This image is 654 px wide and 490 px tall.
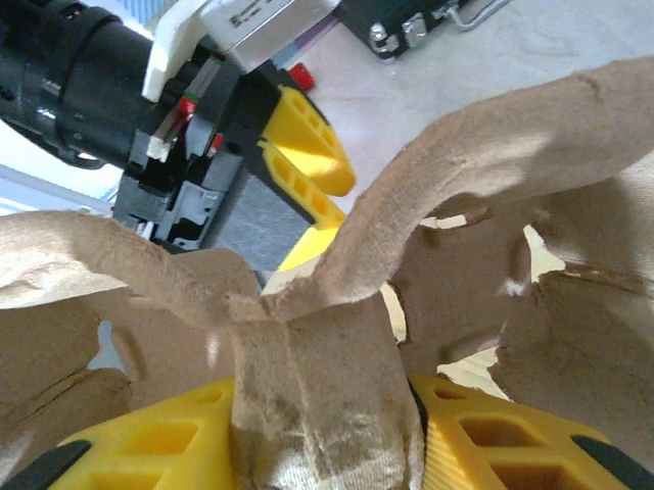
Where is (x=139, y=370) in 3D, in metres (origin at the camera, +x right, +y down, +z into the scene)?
(-0.054, 0.037, 0.119)

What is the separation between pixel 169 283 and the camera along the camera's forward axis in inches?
2.40

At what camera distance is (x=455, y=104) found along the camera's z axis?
509 mm

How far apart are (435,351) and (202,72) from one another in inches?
5.40

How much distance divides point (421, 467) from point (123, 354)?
0.09 meters

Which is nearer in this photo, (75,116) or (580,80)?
(580,80)

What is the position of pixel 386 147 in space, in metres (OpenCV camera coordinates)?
(0.085, -0.131, 0.529)

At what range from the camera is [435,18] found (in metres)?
0.54

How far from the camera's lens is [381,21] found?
517 millimetres

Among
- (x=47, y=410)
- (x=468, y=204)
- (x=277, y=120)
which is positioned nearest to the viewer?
(x=468, y=204)

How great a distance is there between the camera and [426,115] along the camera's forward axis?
521 millimetres

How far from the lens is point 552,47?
47.9 centimetres

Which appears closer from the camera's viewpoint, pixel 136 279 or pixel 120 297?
pixel 136 279

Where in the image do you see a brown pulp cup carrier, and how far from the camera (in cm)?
(480,153), 6.2 cm

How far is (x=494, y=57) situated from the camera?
0.51 metres

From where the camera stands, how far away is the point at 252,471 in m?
0.07

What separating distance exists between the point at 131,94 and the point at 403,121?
43.3 cm

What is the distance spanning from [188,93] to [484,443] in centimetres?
14.6
